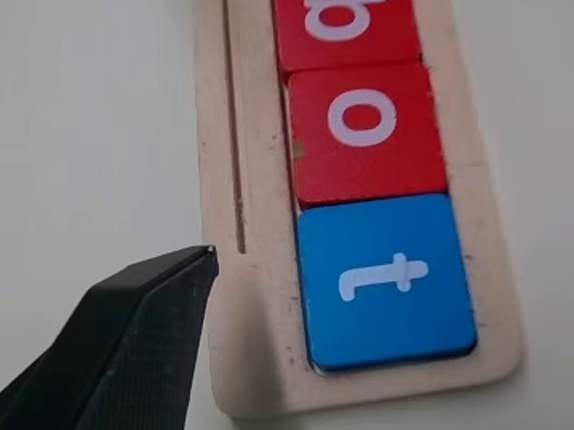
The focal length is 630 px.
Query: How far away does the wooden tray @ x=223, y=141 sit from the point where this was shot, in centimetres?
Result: The camera is 13.4 centimetres from the wooden tray @ x=223, y=141.
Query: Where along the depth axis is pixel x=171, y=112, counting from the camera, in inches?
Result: It's roughly 5.6 inches from the lens.
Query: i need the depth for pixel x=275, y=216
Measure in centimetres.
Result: Approximately 12.6 centimetres.
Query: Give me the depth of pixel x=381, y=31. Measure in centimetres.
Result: Looks like 13.6 centimetres.
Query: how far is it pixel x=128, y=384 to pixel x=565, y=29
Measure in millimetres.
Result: approx 124 millimetres
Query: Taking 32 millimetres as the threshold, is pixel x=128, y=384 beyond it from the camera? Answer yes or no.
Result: Yes
